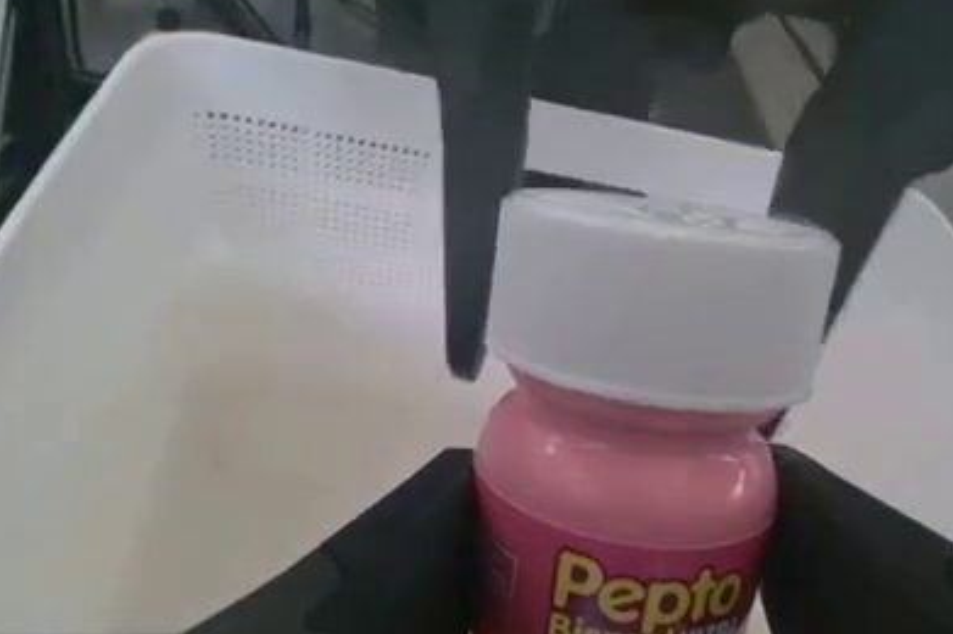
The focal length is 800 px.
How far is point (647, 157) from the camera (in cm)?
30.5
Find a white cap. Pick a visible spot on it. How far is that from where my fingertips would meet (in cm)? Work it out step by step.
Where the fingertips would meet: at (607, 508), depth ≈ 10.9 cm
White cap: at (659, 308), depth ≈ 8.1 cm
Forward = object depth − fingertip depth = 8.1 − 10.9 = -2.8 cm
Right of the fingertips ≈ 0.3 cm
Down from the fingertips ≈ -2.5 cm
Distance = √(forward² + right² + down²) = √((-2.8)² + 0.3² + (-2.5)²) = 3.8 cm
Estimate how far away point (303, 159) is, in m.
0.304
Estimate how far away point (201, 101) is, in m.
0.284
